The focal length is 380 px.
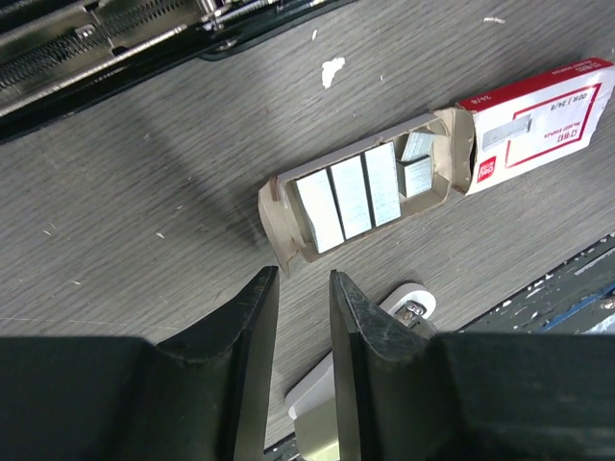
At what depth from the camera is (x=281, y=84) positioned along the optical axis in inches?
4.79

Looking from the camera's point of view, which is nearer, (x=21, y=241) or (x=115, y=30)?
(x=115, y=30)

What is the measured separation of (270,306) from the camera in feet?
0.40

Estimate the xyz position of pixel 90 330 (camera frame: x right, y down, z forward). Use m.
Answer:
(-0.086, 0.039, 0.148)

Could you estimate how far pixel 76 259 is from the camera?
0.13 m

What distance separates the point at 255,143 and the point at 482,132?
0.284 feet

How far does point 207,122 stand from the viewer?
120 mm

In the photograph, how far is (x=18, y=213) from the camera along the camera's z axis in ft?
0.38

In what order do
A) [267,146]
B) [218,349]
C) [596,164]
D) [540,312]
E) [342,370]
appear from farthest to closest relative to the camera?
[540,312]
[596,164]
[267,146]
[342,370]
[218,349]

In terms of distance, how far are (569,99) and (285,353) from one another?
0.17m

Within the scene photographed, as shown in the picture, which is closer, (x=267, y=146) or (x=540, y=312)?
(x=267, y=146)

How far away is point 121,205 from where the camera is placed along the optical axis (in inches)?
4.92

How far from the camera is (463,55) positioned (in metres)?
0.14

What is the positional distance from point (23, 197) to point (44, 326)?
5.4 centimetres

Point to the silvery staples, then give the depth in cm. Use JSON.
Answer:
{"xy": [351, 197], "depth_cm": 14.6}

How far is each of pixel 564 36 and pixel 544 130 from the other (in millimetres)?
36

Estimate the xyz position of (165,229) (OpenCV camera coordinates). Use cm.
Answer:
(-5.1, -0.1, 13.6)

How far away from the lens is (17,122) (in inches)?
3.22

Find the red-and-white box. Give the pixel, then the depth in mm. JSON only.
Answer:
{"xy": [538, 119], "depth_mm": 152}
